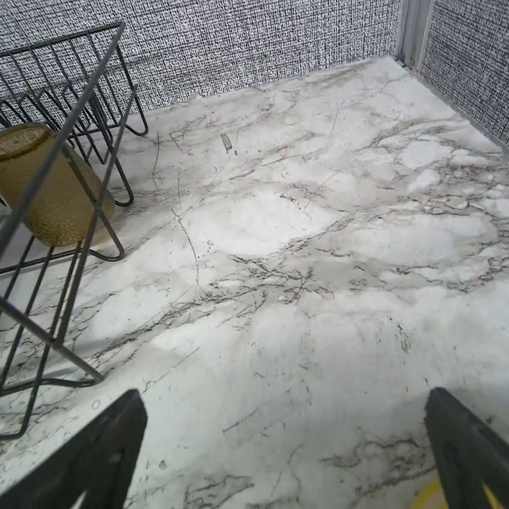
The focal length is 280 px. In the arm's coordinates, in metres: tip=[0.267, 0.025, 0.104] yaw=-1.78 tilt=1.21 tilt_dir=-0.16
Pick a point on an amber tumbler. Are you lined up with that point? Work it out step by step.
Amber tumbler: pixel (16, 149)
Going straight down, the gripper lands at: (309, 457)
Offset right in the image: about -0.210 m
Offset up in the image: about 0.174 m
Image right, in the arm's axes = (cos(yaw), sin(yaw)) = (cos(-1.78), sin(-1.78)) = (-0.208, -0.978)
Image up, in the arm's axes = (-sin(yaw), cos(yaw)) = (0.978, -0.208)
Move = offset right * image right + offset up * image up = -0.210 * (-0.208, -0.978) + 0.174 * (0.978, -0.208) = (0.214, 0.169) m
Target = tip + move = (0.267, 0.025) + (0.214, 0.169) = (0.481, 0.194) m
Distance to move = sqrt(0.214^2 + 0.169^2) = 0.273 m
Lined up (within 0.02 m)? 0.273 >= 0.02, so no
